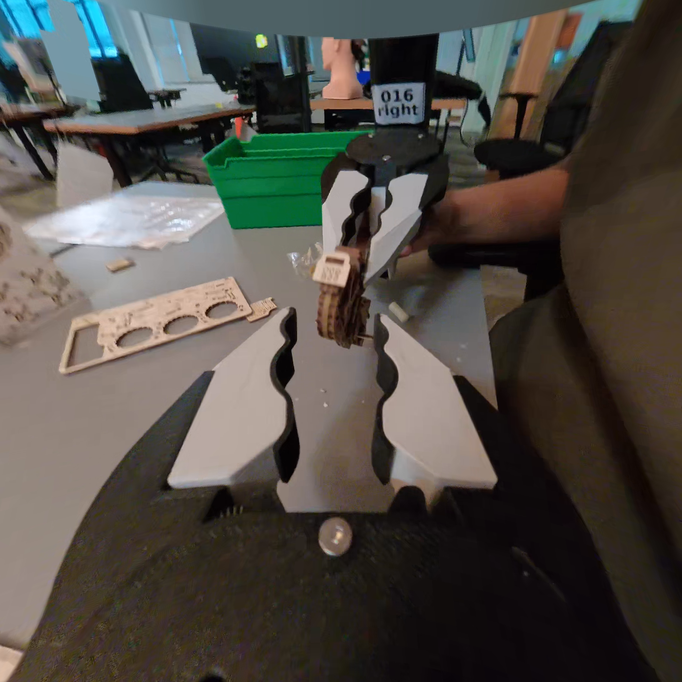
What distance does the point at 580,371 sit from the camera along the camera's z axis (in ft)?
0.65

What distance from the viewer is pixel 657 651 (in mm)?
118

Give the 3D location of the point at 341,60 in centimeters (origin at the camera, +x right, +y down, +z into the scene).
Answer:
(0.4, -128.8, 131.4)

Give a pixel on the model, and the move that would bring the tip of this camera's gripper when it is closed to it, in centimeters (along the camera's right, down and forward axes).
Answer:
(343, 306), offset (0.1, -0.4, -0.1)

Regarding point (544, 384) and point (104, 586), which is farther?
point (544, 384)

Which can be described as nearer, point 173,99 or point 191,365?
point 191,365

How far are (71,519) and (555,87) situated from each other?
3.30 meters

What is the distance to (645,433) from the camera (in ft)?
0.44

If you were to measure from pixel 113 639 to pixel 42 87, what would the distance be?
4792mm

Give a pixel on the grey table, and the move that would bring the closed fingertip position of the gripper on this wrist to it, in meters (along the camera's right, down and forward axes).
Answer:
(111, 424), offset (-0.168, 0.076, 0.057)

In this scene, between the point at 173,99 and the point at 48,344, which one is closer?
the point at 48,344

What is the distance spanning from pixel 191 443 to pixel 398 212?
0.568 feet

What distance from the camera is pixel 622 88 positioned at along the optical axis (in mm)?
177

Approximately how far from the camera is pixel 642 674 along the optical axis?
4.0cm

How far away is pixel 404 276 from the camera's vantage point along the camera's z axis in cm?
35.7

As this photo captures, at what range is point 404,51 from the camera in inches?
7.31

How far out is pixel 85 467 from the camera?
0.612 ft

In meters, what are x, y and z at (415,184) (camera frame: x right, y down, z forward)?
(0.051, -0.109, 0.199)

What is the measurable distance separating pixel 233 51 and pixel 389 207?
655.7 cm

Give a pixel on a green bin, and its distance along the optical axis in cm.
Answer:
(273,184), 42.4 cm
